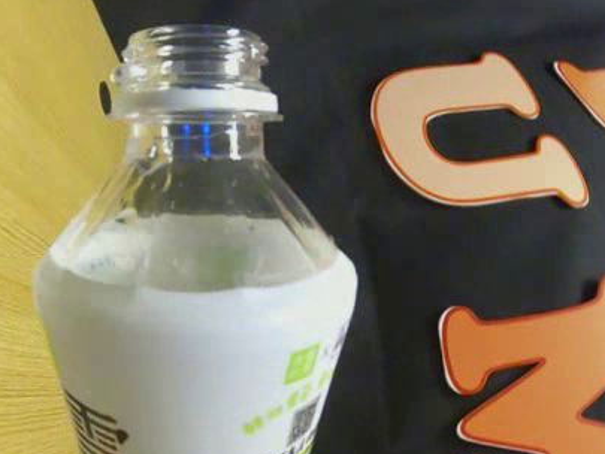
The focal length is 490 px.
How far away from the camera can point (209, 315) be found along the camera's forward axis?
2.76 inches

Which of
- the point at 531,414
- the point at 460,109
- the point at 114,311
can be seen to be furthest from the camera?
the point at 460,109

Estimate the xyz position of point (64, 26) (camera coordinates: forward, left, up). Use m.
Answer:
(0.456, 0.255, 0.270)

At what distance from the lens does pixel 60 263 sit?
76mm

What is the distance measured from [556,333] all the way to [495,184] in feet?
0.78

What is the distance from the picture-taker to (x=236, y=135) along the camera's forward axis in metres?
0.09

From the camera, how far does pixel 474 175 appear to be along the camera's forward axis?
2.070ft

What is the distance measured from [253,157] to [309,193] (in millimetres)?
532

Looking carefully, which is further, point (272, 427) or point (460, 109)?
point (460, 109)

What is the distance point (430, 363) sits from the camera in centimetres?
52.9

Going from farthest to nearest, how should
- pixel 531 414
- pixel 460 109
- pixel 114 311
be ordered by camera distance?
pixel 460 109
pixel 531 414
pixel 114 311

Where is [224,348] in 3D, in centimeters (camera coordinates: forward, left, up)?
(7.1, 1.2, -2.1)

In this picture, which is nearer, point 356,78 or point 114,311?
point 114,311

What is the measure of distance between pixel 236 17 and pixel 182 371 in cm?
72.3

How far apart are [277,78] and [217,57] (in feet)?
2.03

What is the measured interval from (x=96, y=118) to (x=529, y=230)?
0.58 m

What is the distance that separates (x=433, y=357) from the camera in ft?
1.74

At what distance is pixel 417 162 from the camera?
25.16 inches

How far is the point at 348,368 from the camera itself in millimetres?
530

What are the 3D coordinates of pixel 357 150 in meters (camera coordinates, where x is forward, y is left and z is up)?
(0.643, -0.078, 0.118)

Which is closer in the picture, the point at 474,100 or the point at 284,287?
the point at 284,287

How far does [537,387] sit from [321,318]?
553 mm

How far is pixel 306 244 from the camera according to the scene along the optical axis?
8.6 cm
